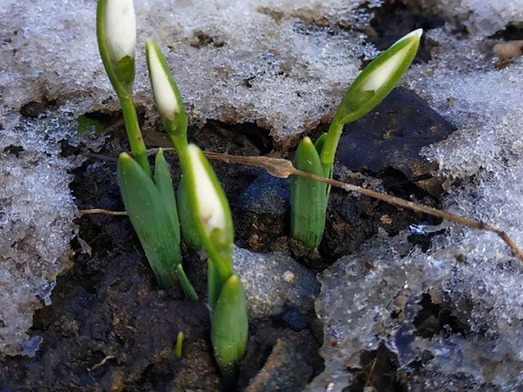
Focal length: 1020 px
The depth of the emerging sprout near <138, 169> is 23 cm.
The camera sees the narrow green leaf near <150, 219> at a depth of 24 cm.
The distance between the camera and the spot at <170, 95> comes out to 23 cm.
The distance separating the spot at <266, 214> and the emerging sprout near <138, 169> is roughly 5 cm.
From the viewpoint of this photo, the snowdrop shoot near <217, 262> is 22 cm away.
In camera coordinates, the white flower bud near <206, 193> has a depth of 20 cm.
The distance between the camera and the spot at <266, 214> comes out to 27 cm.
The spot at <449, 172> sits 29 cm from the camera.
